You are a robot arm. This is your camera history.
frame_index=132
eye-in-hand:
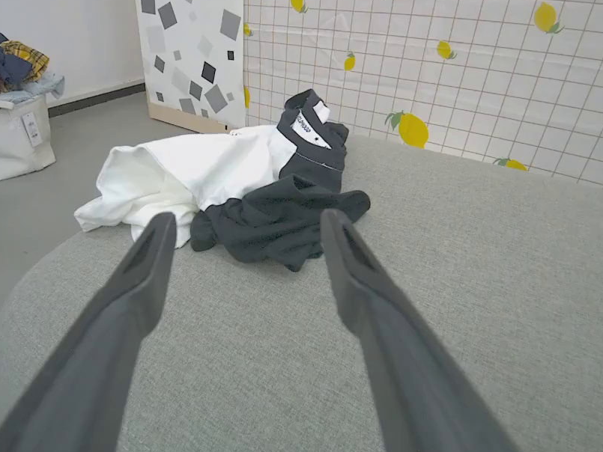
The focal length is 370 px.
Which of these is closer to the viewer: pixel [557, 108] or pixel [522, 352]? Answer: Pixel [522, 352]
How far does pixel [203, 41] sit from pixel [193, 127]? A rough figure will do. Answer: Roughly 342 mm
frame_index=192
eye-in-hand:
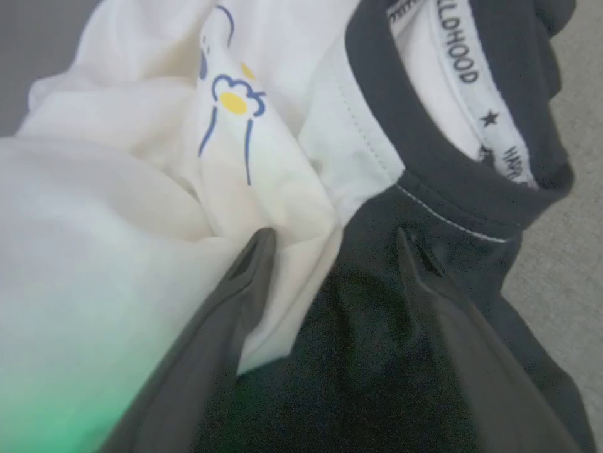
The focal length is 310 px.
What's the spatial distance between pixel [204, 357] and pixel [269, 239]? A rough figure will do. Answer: Roughly 43 mm
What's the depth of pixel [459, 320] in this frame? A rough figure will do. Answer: Roughly 71 mm
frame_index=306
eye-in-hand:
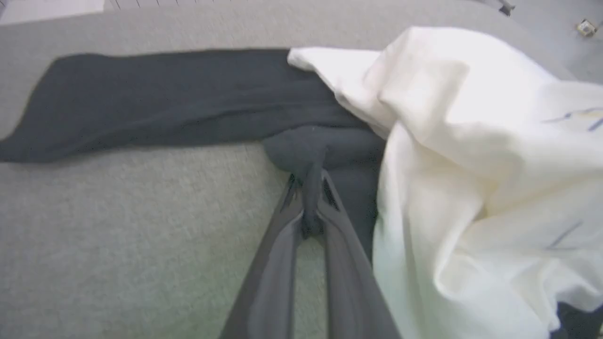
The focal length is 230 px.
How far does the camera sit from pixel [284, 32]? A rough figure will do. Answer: Roughly 220 mm
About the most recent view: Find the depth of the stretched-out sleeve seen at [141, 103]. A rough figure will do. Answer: Roughly 157 mm
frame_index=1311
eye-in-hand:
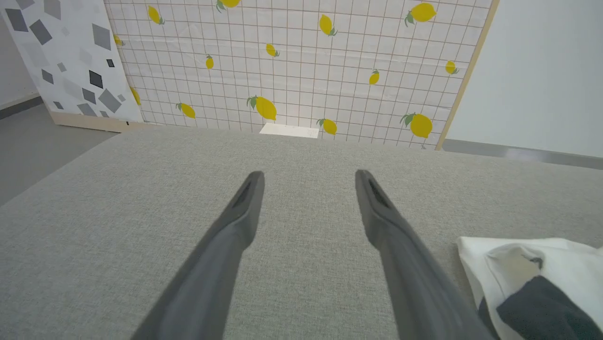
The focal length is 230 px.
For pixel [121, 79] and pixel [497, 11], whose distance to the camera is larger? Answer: Pixel [121, 79]
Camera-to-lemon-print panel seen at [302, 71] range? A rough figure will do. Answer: Roughly 784 mm
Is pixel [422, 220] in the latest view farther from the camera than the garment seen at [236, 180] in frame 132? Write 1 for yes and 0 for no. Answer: 0
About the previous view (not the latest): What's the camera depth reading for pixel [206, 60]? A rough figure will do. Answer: Roughly 187 mm
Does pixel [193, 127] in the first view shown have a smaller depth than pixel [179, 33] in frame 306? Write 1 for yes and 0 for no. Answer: 0
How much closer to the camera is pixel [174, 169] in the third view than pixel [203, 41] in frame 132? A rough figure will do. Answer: 1043 mm
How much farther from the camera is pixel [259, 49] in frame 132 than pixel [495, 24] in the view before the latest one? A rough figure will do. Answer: 758 mm
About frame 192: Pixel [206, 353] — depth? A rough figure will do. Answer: Roughly 68 mm
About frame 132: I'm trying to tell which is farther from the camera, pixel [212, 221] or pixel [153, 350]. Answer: Pixel [212, 221]
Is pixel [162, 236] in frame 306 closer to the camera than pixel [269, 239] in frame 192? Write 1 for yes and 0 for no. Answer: 0
